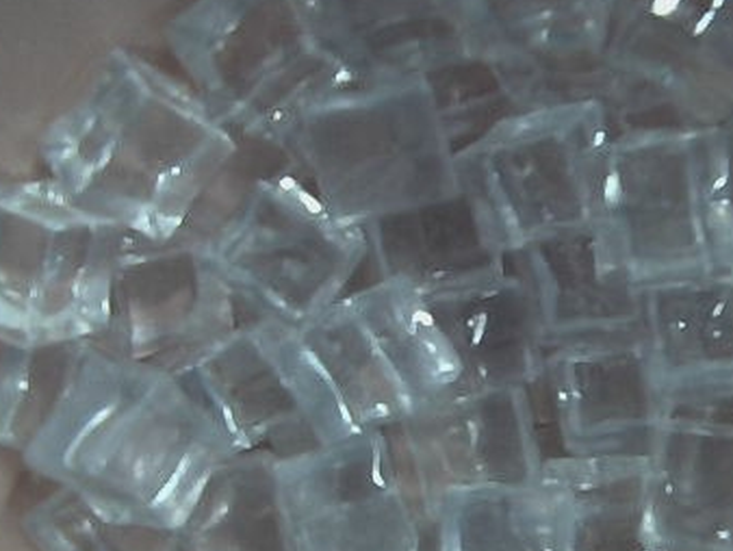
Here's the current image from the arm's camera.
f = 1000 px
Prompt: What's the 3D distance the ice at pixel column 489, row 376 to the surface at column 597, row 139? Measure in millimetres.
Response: 50 millimetres

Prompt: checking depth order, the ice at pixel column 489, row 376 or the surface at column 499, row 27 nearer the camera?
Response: the surface at column 499, row 27

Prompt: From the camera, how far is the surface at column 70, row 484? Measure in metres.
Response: 0.179 metres

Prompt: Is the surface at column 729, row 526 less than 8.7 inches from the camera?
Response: yes

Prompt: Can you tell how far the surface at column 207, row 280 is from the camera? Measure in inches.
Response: 7.6 inches

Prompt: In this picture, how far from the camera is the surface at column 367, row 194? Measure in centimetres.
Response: 18.3 centimetres

